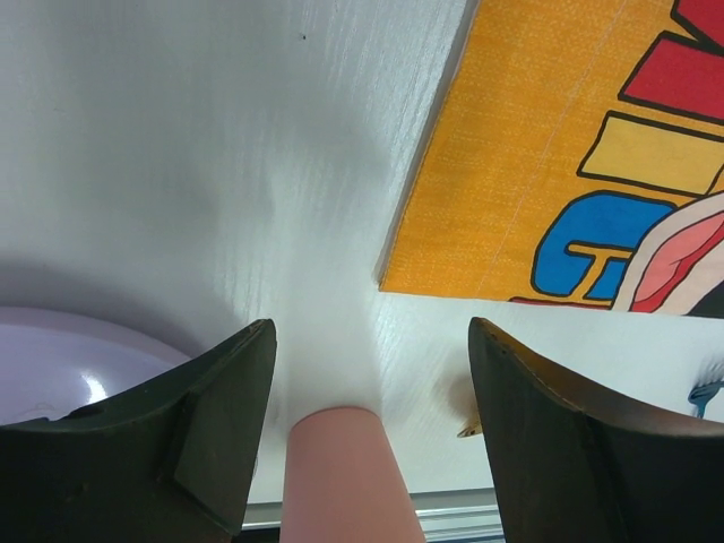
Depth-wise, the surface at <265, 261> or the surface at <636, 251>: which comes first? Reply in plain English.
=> The surface at <265, 261> is nearer.
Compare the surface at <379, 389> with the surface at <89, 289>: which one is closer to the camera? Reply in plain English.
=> The nearer one is the surface at <89, 289>.
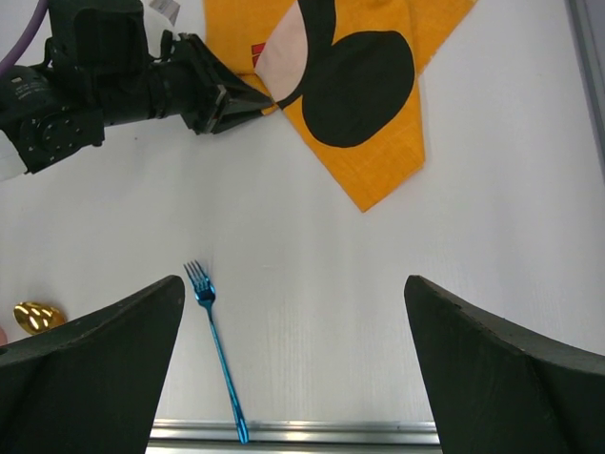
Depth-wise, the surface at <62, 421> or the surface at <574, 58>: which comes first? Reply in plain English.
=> The surface at <62, 421> is nearer.
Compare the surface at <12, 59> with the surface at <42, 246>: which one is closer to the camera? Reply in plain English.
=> The nearer one is the surface at <12, 59>.
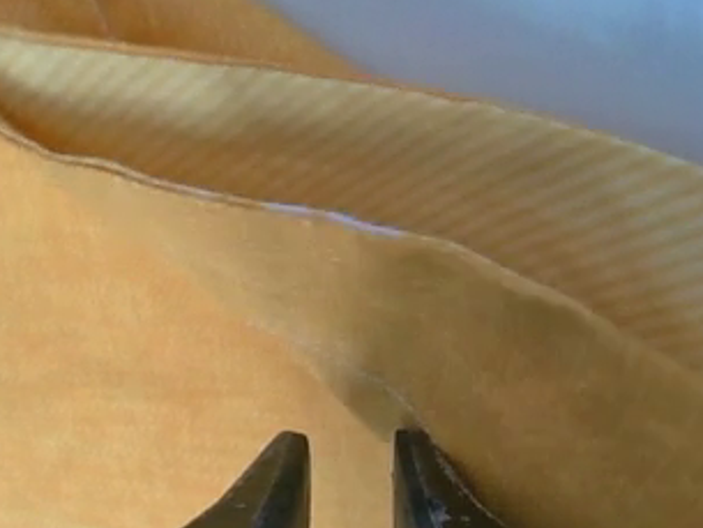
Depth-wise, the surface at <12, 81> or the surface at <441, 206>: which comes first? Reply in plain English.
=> The surface at <441, 206> is nearer.
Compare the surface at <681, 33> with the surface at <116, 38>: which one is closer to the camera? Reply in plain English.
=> The nearer one is the surface at <681, 33>.
